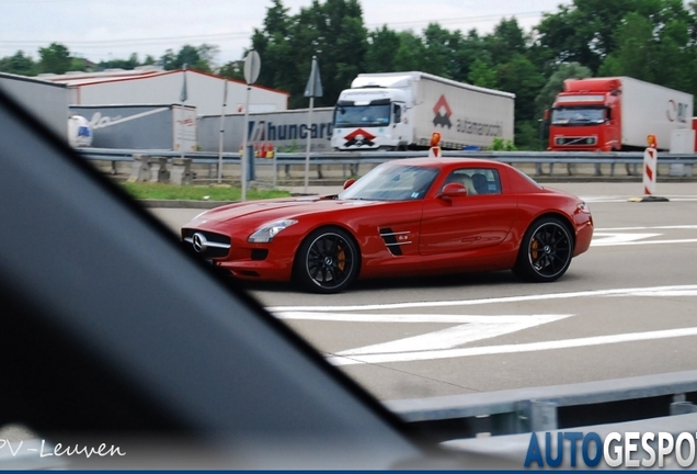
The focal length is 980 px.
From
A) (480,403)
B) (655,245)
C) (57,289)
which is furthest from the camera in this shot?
(655,245)

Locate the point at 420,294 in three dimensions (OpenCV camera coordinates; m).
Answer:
(0.69, 0.55, 9.34)

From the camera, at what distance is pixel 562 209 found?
33.3 feet

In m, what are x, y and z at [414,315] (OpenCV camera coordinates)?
(0.56, 0.66, 8.20)

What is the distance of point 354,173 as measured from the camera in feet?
99.6

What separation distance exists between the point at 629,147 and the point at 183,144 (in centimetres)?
1808

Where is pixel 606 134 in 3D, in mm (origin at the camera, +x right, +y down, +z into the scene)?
(9798, -3890, 37031)

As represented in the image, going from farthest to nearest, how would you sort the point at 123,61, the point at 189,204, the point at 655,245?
1. the point at 189,204
2. the point at 655,245
3. the point at 123,61

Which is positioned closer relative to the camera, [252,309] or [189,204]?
[252,309]

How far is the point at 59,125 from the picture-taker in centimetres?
141

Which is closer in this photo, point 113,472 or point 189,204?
point 113,472

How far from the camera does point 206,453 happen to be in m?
1.35

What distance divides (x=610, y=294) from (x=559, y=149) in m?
29.0

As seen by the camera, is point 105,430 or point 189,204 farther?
point 189,204

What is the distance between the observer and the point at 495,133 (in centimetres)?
4366

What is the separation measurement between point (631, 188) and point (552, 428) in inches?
997

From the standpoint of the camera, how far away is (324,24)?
5091 cm

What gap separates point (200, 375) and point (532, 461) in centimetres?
79

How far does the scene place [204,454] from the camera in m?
1.35

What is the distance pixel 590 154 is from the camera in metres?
32.3

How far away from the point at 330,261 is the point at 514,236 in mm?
2052

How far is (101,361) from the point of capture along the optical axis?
133 centimetres

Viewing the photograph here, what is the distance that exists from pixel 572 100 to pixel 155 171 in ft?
73.3
